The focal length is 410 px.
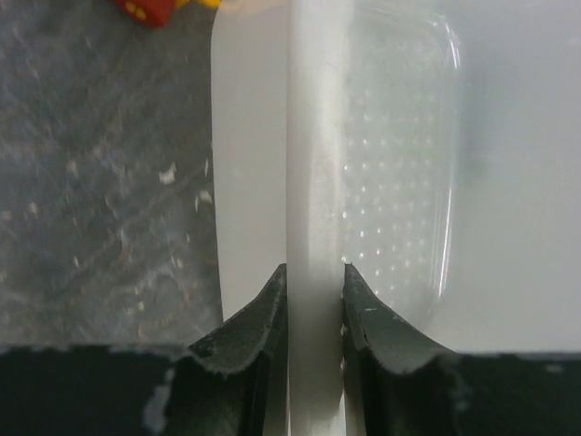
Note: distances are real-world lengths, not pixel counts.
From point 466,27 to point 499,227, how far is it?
0.16 meters

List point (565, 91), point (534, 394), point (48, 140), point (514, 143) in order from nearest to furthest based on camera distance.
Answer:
point (534, 394)
point (48, 140)
point (565, 91)
point (514, 143)

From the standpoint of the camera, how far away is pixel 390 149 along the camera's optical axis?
0.29 metres

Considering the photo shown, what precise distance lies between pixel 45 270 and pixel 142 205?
0.06 meters

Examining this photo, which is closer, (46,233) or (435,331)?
(46,233)

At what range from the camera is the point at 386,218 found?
297mm

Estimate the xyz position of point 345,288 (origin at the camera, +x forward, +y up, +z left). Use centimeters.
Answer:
(11.3, -2.0, -1.6)

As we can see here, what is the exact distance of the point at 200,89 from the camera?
0.23m

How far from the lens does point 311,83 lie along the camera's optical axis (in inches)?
4.03

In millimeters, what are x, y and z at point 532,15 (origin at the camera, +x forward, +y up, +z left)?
(274, 145, -172)

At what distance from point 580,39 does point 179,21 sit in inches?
10.30

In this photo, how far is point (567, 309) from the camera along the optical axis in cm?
28.7

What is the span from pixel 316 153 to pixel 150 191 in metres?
0.15

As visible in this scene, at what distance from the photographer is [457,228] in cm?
33.7

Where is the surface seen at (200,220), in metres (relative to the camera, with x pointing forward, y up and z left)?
(0.246, -0.002, 0.053)

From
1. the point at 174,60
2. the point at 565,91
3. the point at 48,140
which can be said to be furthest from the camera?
the point at 565,91

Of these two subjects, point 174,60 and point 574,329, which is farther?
point 574,329

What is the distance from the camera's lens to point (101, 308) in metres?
0.23

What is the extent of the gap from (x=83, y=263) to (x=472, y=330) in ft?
0.97

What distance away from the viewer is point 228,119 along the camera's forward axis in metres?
0.24

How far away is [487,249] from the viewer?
0.32 meters

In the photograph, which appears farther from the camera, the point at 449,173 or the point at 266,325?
the point at 449,173

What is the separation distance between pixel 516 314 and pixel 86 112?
0.33 metres
